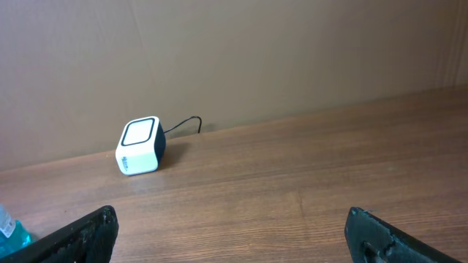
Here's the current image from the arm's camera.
If the image were rotated 90 degrees clockwise, would the small blue bottle at (x=17, y=238) be below or above the white barcode scanner? -> above
In a left-right flipped copy of this picture, which side would the white barcode scanner be on relative to the small blue bottle at (x=17, y=238), right or left? -> left
If objects were handed over in order from the top of the image to the bottom, which of the small blue bottle at (x=17, y=238) or the white barcode scanner would be handed over first? -> the white barcode scanner
